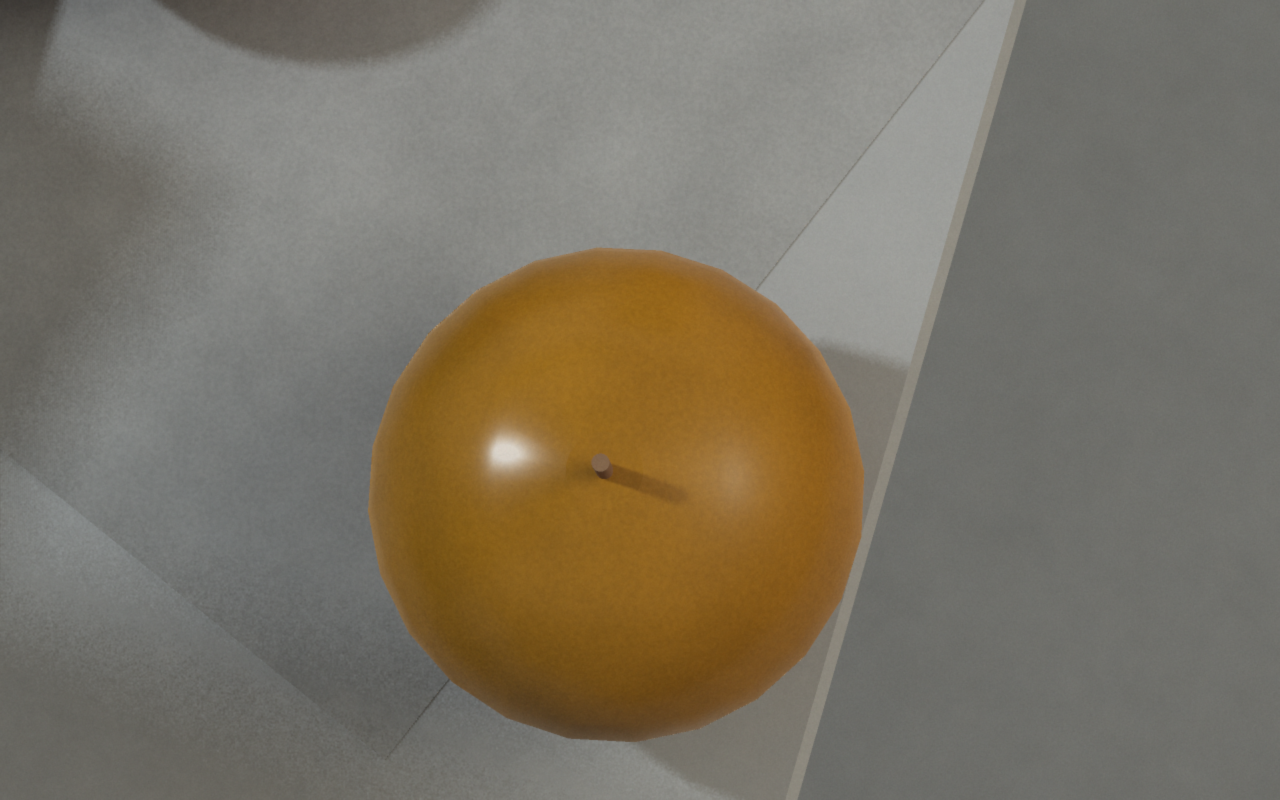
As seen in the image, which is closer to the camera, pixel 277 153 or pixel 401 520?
pixel 401 520

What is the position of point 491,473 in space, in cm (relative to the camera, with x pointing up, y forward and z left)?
(-1.1, 36.1, 2.1)

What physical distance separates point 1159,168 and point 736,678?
3.443ft

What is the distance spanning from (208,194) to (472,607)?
0.363 feet

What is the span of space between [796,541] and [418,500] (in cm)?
5.5

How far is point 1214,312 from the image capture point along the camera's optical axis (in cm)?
136.1

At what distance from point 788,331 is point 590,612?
5.4 cm

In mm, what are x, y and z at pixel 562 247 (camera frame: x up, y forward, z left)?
(26, 435, 13)

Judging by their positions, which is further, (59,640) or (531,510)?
(59,640)

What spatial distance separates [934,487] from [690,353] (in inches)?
39.47

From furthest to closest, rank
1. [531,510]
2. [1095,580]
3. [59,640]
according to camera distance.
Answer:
[1095,580], [59,640], [531,510]

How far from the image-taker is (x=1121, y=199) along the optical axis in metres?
1.371

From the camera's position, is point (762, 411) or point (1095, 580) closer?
point (762, 411)

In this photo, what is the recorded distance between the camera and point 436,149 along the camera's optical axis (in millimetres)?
438

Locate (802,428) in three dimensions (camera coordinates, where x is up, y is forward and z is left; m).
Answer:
(-0.004, 0.369, -0.024)

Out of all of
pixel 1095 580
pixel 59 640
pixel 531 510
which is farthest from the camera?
pixel 1095 580

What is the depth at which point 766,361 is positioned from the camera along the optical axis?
370 mm

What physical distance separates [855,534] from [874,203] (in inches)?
2.97

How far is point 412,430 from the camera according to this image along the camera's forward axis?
37.2cm

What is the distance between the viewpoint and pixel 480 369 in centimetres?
36.7

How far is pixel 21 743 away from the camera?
0.427m

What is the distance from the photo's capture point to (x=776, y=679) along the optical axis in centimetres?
38.3

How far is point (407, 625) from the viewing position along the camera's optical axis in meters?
0.385
